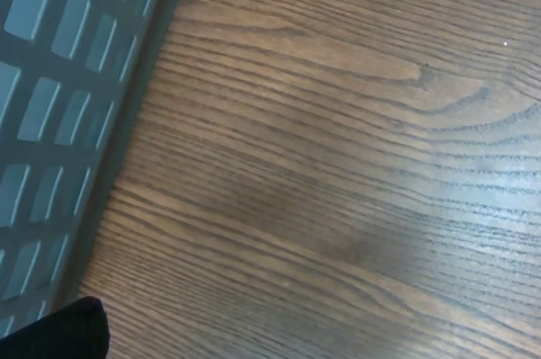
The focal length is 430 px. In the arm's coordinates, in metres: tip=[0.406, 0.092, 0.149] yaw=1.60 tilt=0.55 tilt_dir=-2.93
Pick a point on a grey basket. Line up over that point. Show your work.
Grey basket: at (38, 8)
Where the gripper would land: (352, 250)
Gap right in the picture ≈ -0.108 m
Gap up in the picture ≈ 0.095 m
Picture right, in the arm's axes = (cos(yaw), sin(yaw)) = (cos(1.60), sin(1.60)) = (-0.029, 1.000)
Picture up, in the arm's axes = (-sin(yaw), cos(yaw)) = (-1.000, -0.029)
Move = gap right × picture right + gap up × picture up = -0.108 × (-0.029, 1.000) + 0.095 × (-1.000, -0.029) = (-0.092, -0.111) m
New position = tip + move = (0.406, 0.092) + (-0.092, -0.111) = (0.314, -0.019) m
Length of the move = √((-0.092)² + (-0.111)²) = 0.144 m
Lined up before moving (within 0.02 m)? 0.144 ≥ 0.02, so no
